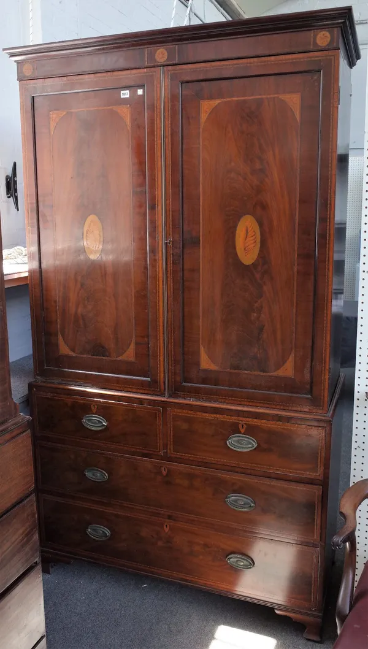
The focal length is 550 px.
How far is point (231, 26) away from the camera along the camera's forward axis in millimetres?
1670

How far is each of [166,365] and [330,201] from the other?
80cm

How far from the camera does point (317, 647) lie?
1.88 metres

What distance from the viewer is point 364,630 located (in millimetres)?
1141

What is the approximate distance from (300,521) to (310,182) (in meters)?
1.12

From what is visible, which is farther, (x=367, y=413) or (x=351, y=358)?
(x=351, y=358)

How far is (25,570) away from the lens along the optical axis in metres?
1.50

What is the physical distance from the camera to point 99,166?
196cm

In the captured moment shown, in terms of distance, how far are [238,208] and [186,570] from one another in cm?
136

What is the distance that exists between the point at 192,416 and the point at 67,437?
0.57 meters

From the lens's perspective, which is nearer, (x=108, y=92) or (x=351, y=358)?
(x=108, y=92)

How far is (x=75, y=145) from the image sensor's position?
77.9 inches

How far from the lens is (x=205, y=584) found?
6.74 feet

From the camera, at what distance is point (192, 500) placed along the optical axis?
202 centimetres

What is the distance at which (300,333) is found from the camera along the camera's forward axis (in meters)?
1.79

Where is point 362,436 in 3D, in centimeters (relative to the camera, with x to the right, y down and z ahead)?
(62, 39, 190)

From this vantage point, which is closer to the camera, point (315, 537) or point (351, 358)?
point (315, 537)

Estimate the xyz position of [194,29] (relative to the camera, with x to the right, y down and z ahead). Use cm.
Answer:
(3, -93, 172)

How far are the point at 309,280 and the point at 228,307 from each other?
0.29 m

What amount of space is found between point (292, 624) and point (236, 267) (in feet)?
4.35

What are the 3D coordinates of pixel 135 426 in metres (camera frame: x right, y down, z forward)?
(-0.18, 0.39, 2.07)
